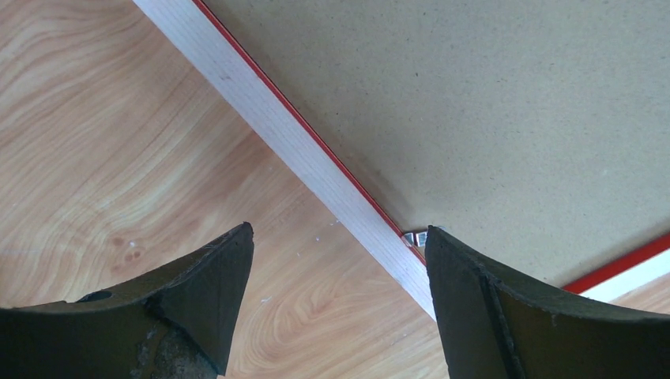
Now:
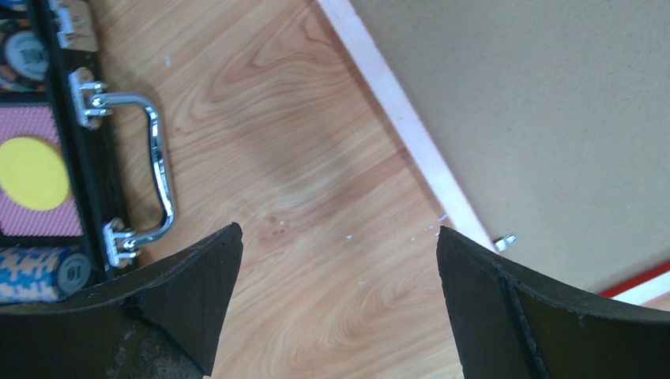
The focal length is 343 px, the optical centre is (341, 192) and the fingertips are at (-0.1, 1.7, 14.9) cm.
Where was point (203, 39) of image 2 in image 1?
out of view
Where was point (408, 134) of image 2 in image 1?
[247, 103]
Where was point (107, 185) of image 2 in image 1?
out of view
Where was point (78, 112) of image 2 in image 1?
out of view
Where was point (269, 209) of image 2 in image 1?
[107, 230]
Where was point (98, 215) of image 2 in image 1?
out of view
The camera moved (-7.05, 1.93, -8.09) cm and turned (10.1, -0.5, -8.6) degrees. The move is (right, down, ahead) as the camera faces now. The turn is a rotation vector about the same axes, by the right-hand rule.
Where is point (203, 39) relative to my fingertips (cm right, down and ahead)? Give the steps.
Same point in image 1: out of view, so can't triangulate
Estimated depth ~ 22.2 cm
Right of the camera ~ -9.0 cm
Down from the camera ~ -10.1 cm
From the fingertips = (right, down, depth) - fingertips = (-9.0, -10.1, 22.2) - (-0.1, 1.7, 14.9) = (-8.9, -11.8, 7.3) cm
Would closing now pinch that exact spot? no
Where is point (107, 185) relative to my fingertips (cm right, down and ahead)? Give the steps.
Same point in image 1: out of view, so can't triangulate
Estimated depth ~ 22.7 cm
Right of the camera ~ -15.7 cm
Down from the camera ~ -0.4 cm
From the fingertips = (right, down, depth) - fingertips = (-15.7, -0.4, 22.7) - (-0.1, 1.7, 14.9) = (-15.6, -2.1, 7.8) cm
Would closing now pinch that exact spot? no
